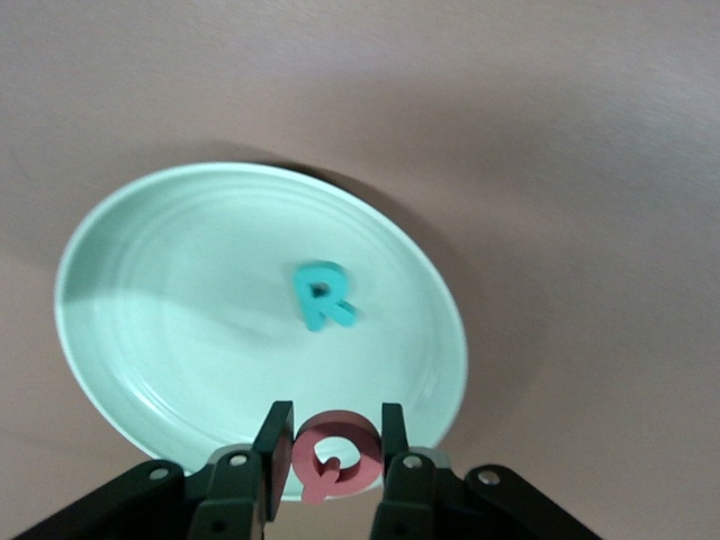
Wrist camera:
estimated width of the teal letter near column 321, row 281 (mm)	24
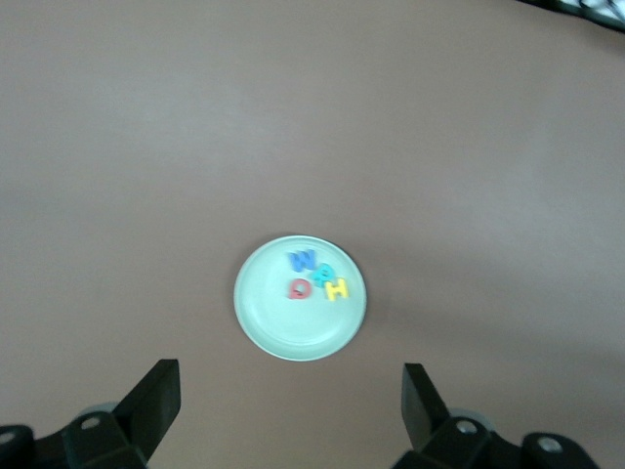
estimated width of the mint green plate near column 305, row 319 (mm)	201
